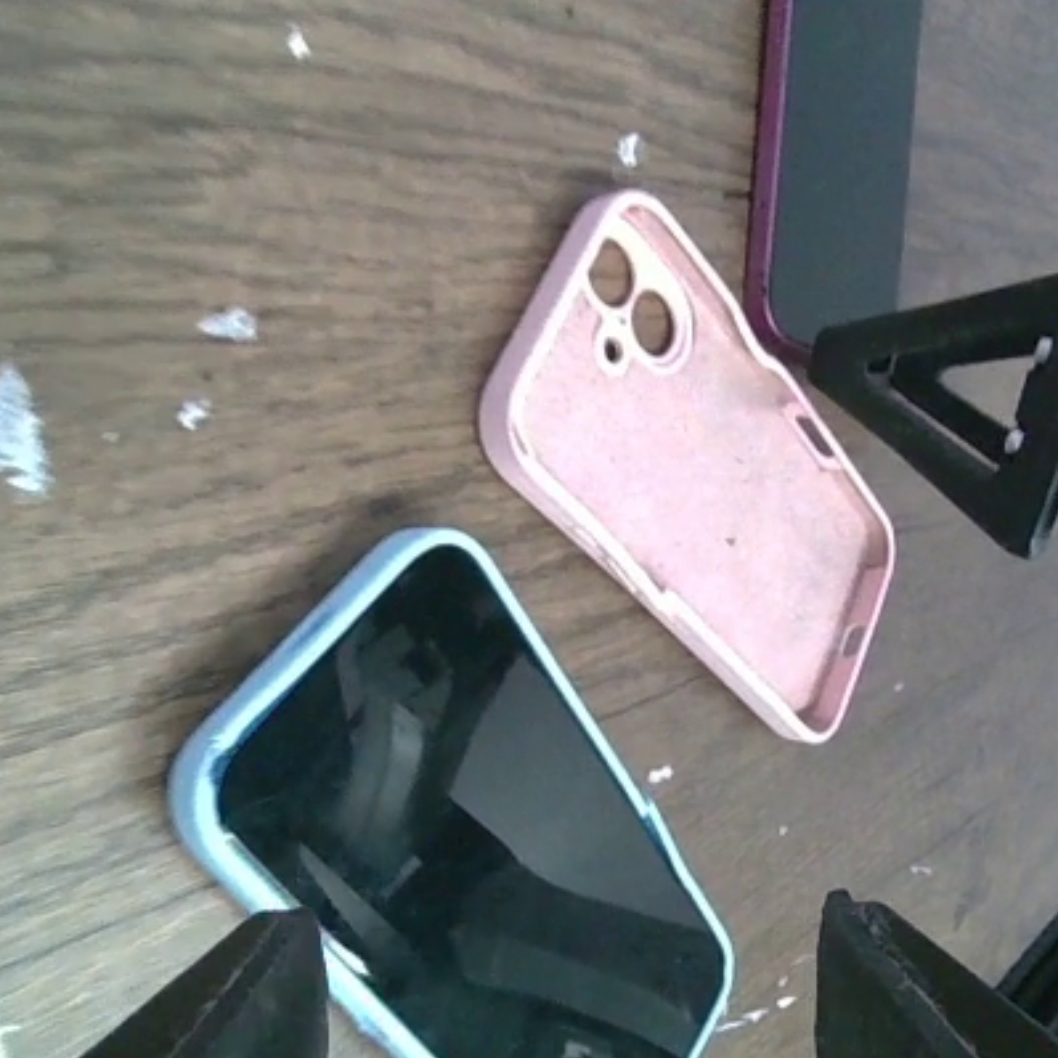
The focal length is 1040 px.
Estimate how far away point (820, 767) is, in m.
0.32
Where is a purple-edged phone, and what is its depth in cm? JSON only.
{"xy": [839, 57], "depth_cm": 30.7}
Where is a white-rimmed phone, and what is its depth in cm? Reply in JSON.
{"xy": [409, 778], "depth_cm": 19.1}
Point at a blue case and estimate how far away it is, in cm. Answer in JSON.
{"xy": [375, 574], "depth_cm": 18.5}
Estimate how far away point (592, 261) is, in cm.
23.0
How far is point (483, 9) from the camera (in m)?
0.21
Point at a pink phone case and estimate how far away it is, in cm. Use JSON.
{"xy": [688, 462], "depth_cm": 26.1}
